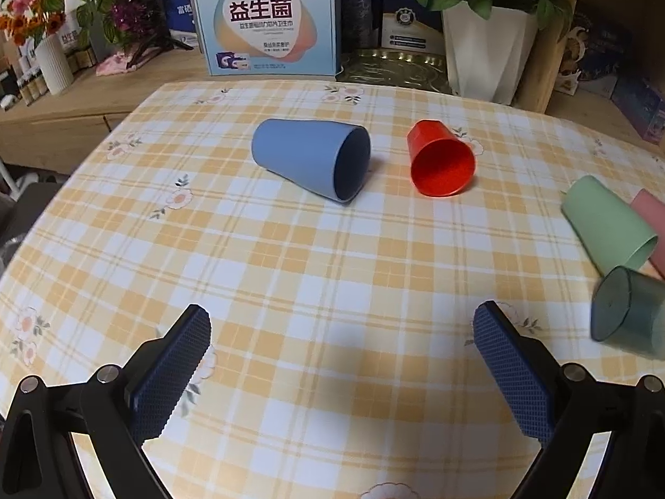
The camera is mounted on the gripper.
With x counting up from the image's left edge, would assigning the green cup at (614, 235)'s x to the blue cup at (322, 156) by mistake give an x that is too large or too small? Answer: Too large
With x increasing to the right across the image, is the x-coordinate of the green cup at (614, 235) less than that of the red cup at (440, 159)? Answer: No
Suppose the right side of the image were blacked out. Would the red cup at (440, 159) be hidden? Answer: Yes
